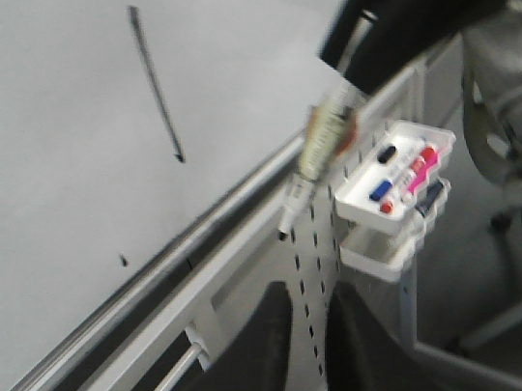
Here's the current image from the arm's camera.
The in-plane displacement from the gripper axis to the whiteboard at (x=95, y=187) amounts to 117 millimetres left and 26 millimetres down.
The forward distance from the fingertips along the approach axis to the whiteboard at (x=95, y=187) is 153 millimetres.
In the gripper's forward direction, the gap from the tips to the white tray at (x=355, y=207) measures 405 millimetres.
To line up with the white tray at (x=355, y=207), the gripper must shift right.
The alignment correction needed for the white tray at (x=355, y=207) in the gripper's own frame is 58 millimetres right and 149 millimetres down.
